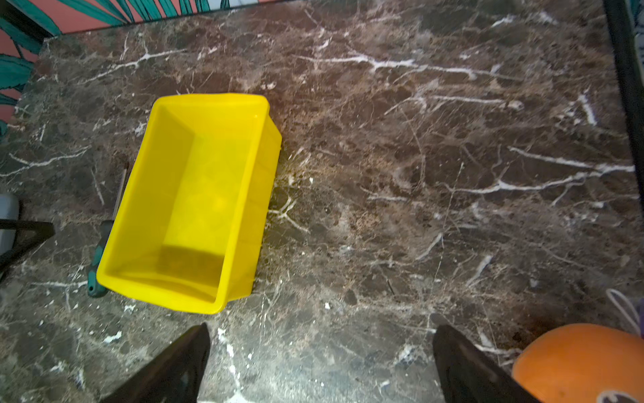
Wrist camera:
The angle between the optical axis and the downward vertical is 20°.
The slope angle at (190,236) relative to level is 3°.
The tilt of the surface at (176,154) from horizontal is 89°.
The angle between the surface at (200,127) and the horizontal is 82°.
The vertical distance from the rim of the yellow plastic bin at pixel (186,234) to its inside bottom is 7.3 cm.
